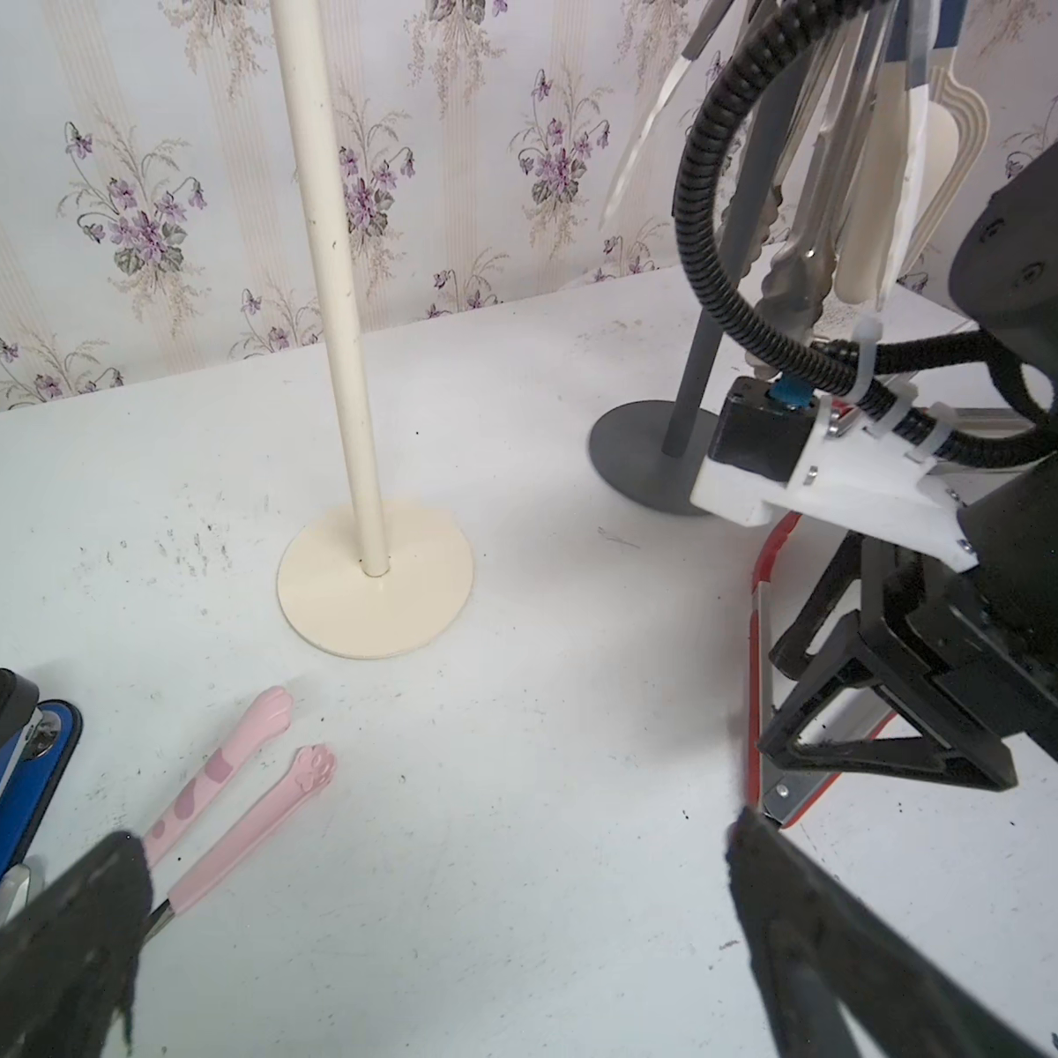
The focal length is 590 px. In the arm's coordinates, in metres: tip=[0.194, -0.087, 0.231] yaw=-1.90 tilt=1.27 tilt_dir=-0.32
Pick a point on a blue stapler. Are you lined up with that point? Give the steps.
Blue stapler: pixel (6, 740)
Spot straight below the gripper: (455, 1054)
Error right in the picture ≈ -0.229 m
Error up in the picture ≈ 0.113 m
Picture right, in the arm's axes = (cos(yaw), sin(yaw)) = (cos(-1.90), sin(-1.90)) = (-0.323, -0.946)
Picture up, in the arm's axes = (-sin(yaw), cos(yaw)) = (0.946, -0.323)
Move = error right · picture right + error up · picture up = -0.229 · (-0.323, -0.946) + 0.113 · (0.946, -0.323) = (0.181, 0.180) m
New position = tip + move = (0.194, -0.087) + (0.181, 0.180) = (0.375, 0.093) m
Distance to move = √(0.181² + 0.180²) = 0.255 m
Lined up (within 0.02 m)? 0.255 ≥ 0.02, so no
